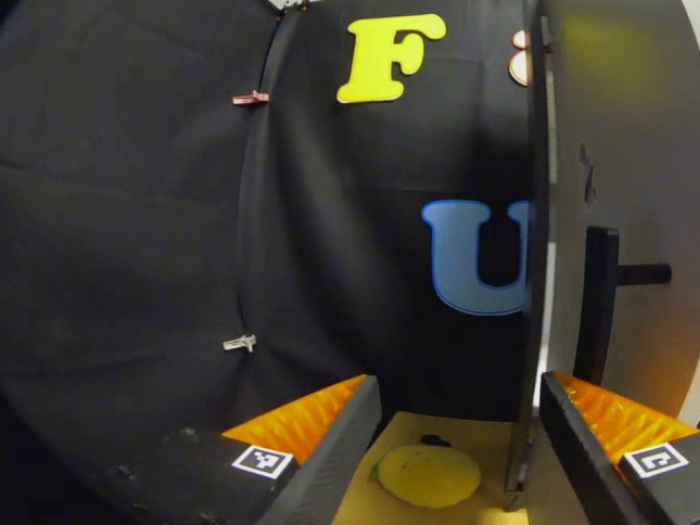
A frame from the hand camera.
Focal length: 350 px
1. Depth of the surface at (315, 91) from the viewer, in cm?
88.7 cm
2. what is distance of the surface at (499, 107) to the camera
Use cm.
73.5 cm
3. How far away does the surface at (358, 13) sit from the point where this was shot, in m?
0.834 m
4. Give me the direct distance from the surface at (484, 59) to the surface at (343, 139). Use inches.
18.2 in
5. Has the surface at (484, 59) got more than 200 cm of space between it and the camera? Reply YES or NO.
NO
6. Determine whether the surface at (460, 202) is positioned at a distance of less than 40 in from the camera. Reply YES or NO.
YES
